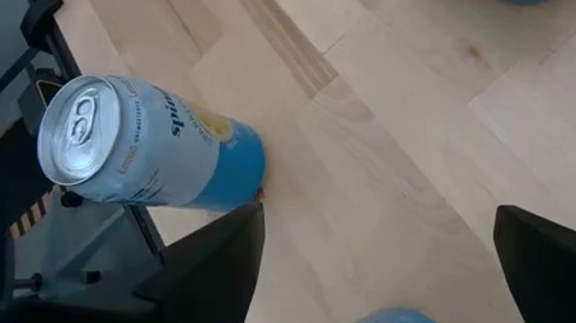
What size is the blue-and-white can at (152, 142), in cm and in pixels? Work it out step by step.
Actual size ≈ 12.7 cm
Edge pixels: (38, 134), (263, 150)
Size in the image = √((263 - 38)² + (150 - 134)²) = 226 px
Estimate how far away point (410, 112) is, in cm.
26.5
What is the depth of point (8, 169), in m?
1.771
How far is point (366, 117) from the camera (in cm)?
27.5
